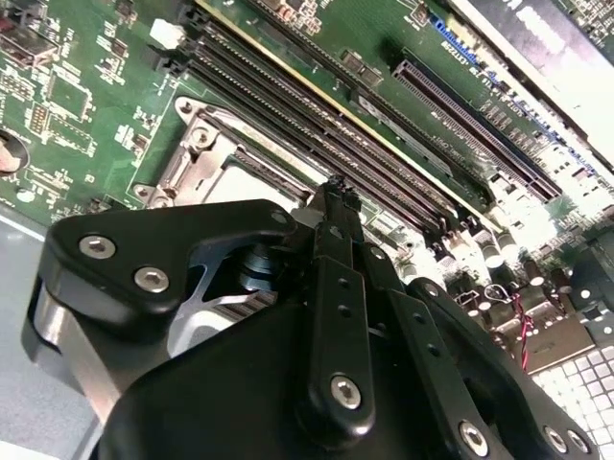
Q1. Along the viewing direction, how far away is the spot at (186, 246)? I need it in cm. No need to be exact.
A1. The spot at (186, 246) sits about 8 cm away.

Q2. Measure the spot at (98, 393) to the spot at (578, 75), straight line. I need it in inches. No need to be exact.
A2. I get 4 in.

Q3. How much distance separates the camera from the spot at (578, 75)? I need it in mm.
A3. 74 mm, roughly.

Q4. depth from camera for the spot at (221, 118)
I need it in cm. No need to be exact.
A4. Looks like 16 cm.

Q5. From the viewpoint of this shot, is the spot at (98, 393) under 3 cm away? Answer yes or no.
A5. no

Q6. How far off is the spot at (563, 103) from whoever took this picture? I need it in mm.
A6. Estimated at 78 mm.

